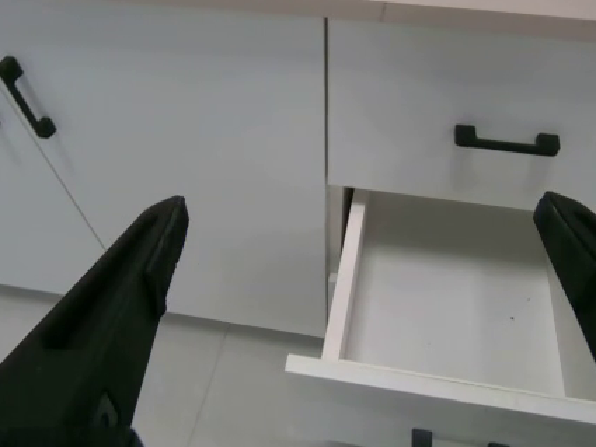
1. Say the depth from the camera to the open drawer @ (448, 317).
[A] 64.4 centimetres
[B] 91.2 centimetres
[A]
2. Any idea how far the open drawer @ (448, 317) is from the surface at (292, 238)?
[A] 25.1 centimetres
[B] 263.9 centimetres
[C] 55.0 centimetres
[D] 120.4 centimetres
[A]
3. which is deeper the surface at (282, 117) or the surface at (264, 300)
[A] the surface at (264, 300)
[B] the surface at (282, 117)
[A]
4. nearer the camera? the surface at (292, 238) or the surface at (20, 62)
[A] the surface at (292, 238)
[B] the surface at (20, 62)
[B]
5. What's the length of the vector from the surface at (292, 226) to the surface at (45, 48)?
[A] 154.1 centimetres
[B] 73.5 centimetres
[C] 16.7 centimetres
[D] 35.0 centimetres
[D]
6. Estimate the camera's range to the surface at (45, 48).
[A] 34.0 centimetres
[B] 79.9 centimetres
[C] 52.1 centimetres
[C]
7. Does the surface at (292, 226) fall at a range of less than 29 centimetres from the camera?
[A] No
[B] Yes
[A]
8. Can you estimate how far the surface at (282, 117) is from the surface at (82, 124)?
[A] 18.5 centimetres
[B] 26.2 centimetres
[B]
